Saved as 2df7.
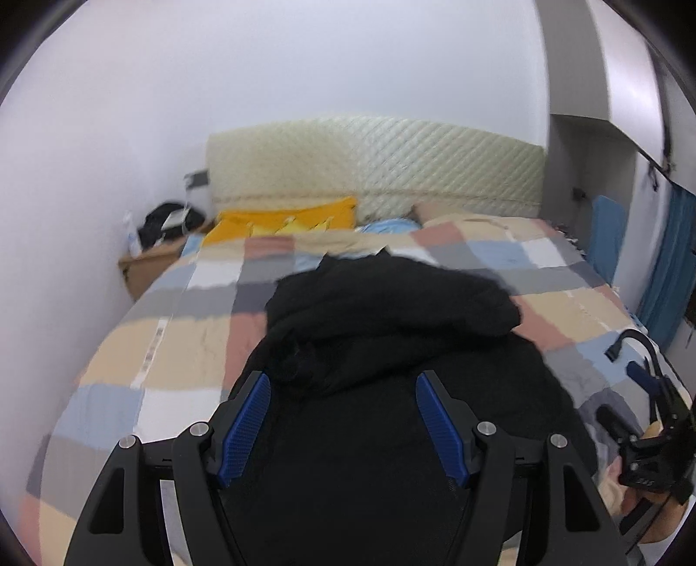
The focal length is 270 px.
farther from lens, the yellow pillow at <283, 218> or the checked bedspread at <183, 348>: yellow pillow
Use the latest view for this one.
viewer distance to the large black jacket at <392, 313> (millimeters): 397
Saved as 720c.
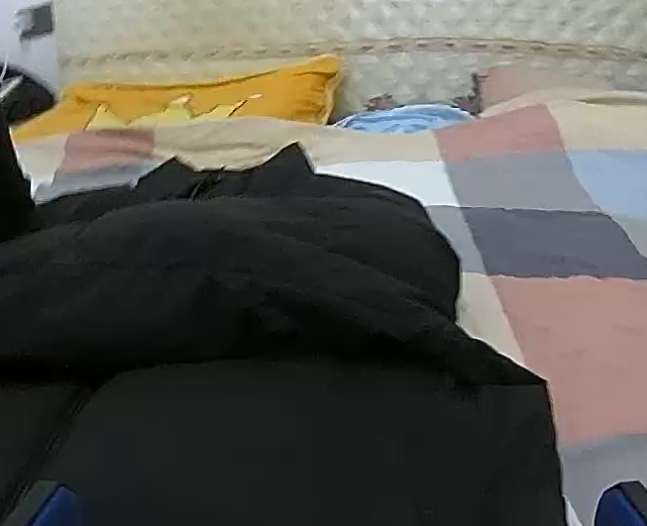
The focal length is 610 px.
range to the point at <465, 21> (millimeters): 1037
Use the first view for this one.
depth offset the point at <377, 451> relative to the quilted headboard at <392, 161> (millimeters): -745
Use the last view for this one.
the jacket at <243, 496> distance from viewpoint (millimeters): 261
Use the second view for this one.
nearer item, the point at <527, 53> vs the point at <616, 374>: point at <616, 374>
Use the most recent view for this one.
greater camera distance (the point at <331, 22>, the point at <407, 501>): point at <331, 22>
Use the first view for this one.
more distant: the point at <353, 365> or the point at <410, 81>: point at <410, 81>
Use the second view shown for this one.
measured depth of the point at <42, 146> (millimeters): 968
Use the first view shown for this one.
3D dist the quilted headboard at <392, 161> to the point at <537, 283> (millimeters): 768
